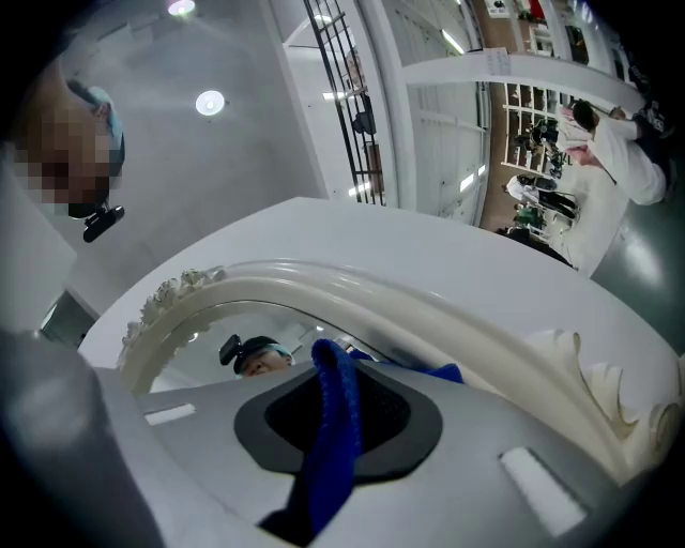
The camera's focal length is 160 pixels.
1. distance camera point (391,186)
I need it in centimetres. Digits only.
213.6
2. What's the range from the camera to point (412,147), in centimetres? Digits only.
161.3
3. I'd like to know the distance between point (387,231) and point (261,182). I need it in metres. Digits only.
3.873
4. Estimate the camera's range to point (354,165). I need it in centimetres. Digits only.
271.9
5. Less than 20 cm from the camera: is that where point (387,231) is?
No.
